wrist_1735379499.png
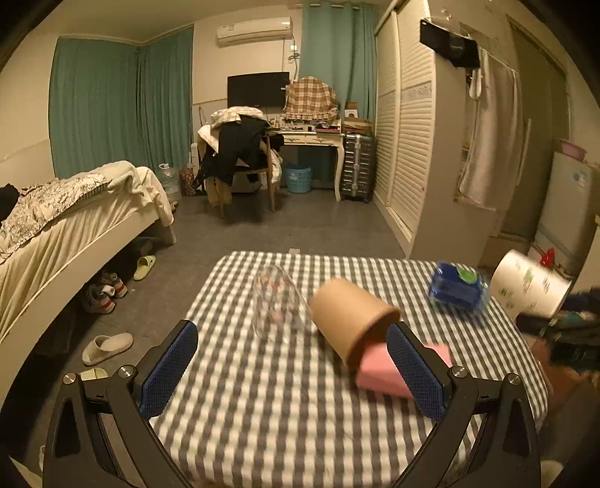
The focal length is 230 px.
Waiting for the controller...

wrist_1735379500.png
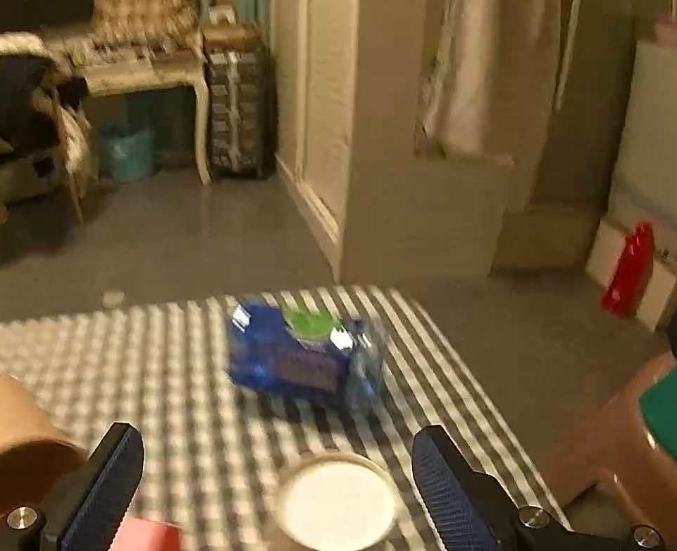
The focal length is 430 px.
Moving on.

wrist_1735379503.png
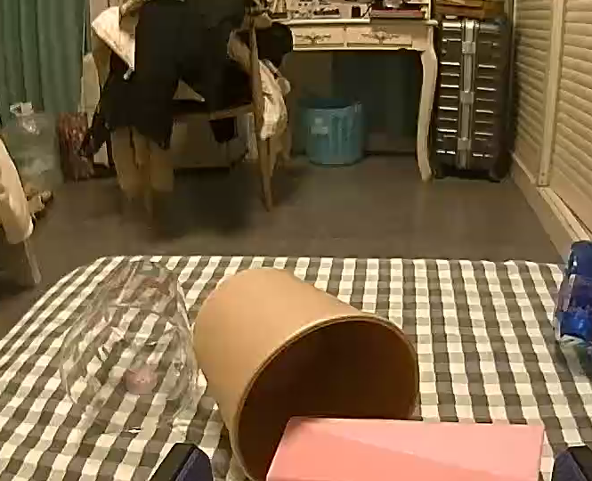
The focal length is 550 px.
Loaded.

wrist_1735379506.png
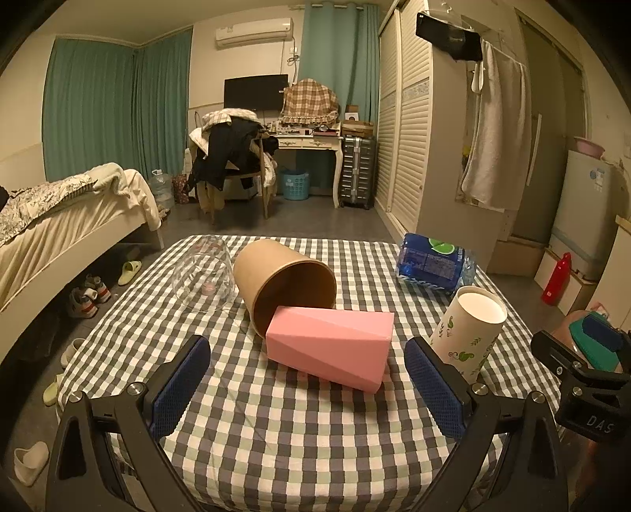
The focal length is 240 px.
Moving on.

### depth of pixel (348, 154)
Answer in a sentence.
From the lens, pixel (348, 154) is about 2.09 m away.

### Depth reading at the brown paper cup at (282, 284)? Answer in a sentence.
Relative to the camera, the brown paper cup at (282, 284) sits at a depth of 0.27 m.

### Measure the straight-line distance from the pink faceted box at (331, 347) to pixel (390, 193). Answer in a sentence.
The 3D distance between the pink faceted box at (331, 347) and pixel (390, 193) comes to 1.99 m.

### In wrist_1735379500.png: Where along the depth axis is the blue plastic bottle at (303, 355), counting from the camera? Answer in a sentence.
The distance from the camera to the blue plastic bottle at (303, 355) is 0.28 m.

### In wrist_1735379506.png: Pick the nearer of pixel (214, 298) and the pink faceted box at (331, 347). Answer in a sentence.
From the camera's viewpoint, the closer of pixel (214, 298) and the pink faceted box at (331, 347) is the pink faceted box at (331, 347).

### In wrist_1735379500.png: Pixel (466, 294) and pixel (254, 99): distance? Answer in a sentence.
In the real scene, pixel (466, 294) and pixel (254, 99) are separated by 1.46 m, point to point.

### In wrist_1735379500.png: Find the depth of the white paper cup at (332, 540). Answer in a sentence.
The white paper cup at (332, 540) appears at a camera distance of 0.15 m.

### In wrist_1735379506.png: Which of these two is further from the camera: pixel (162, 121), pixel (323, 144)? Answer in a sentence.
From the camera's viewpoint, the farther of pixel (162, 121) and pixel (323, 144) is pixel (162, 121).

